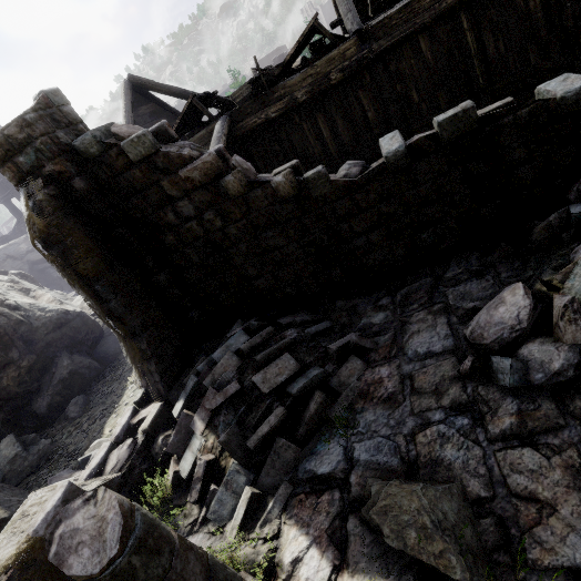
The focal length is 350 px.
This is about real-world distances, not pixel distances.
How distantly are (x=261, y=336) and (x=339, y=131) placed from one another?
7849mm

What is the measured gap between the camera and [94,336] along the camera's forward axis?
12968mm

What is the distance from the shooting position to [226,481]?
4.85 meters

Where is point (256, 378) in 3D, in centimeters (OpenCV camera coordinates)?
(-51, 137, 551)

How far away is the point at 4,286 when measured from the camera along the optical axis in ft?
44.3

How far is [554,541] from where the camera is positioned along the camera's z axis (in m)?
2.89

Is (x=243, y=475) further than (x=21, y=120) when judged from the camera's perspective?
No

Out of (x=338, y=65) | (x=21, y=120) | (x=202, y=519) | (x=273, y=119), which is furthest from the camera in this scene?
(x=273, y=119)

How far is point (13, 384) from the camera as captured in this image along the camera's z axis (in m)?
10.4

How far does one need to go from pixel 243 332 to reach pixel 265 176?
114 inches

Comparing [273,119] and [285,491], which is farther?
[273,119]

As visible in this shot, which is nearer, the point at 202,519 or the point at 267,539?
the point at 267,539

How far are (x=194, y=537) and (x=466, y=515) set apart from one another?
3451mm

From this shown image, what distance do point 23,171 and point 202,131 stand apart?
645cm

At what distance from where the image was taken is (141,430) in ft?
20.4

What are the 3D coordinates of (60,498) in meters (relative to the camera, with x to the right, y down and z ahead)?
(-3.02, 2.74, 4.76)

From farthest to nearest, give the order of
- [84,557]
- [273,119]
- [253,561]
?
[273,119] > [253,561] > [84,557]

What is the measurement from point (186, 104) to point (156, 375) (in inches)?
366

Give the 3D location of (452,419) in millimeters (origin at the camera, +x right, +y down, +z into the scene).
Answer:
(1946, 1541, 4157)

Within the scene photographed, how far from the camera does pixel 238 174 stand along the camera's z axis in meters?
6.06

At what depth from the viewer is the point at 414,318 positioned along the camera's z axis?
19.0 feet

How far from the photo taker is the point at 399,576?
329cm

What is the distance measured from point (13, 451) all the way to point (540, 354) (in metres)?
11.3
